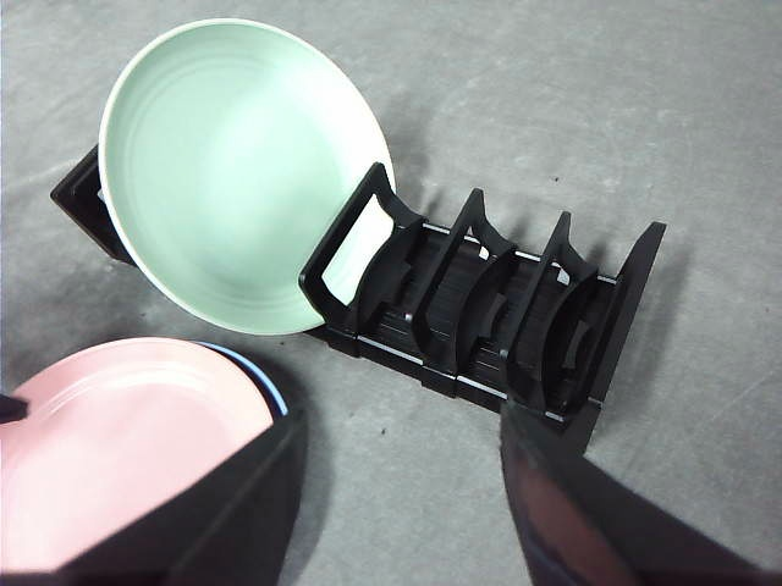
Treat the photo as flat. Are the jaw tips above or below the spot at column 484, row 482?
The jaw tips appear above the spot at column 484, row 482 in the photo.
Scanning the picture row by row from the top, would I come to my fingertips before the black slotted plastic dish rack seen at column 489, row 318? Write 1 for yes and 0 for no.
0.
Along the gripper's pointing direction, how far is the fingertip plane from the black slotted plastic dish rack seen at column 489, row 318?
The black slotted plastic dish rack seen at column 489, row 318: 0.231 meters.
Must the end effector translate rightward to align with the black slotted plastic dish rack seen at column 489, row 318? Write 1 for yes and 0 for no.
1
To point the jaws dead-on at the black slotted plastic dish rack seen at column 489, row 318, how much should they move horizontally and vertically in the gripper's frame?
In the gripper's frame, pointing the fingers straight at the black slotted plastic dish rack seen at column 489, row 318 calls for a shift of 0.059 meters to the right and 0.077 meters down.
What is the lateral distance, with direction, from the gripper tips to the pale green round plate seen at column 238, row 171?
Should be 0.108 meters to the left.
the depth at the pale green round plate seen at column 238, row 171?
0.366 meters from the camera.
